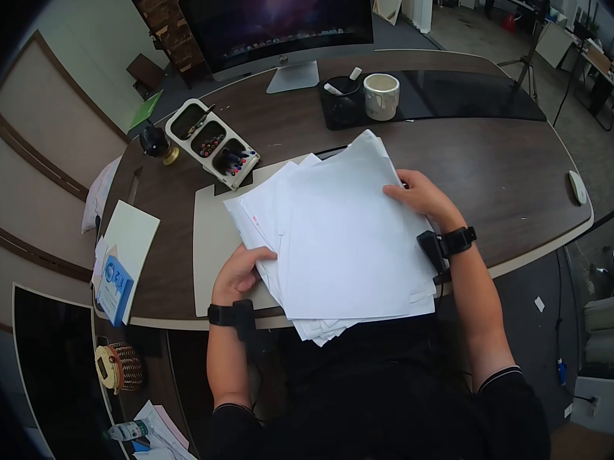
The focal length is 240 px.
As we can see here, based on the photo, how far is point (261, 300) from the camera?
1.433 feet

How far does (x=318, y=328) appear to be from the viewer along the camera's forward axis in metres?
0.368

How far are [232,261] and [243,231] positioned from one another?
0.056 meters

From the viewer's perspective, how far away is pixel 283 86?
656 millimetres

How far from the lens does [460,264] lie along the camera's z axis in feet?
1.011

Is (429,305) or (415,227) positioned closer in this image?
(429,305)

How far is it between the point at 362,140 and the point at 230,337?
418mm

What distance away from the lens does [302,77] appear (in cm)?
66.0

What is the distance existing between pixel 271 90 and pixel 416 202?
60.1 centimetres

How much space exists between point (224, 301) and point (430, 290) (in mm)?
356

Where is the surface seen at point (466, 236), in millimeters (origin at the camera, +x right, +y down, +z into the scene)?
(237, 9, 295)

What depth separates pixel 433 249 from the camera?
1.118ft

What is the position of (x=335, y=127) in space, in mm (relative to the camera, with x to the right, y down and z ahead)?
(67, -260, 557)

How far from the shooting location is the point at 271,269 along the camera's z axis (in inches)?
16.28

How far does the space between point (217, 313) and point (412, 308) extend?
0.335 metres

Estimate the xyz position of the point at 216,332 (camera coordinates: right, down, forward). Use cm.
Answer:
(-15.9, 17.6, 35.8)

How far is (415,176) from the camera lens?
35.9 cm

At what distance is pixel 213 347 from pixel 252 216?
256 mm

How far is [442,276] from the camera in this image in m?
0.354
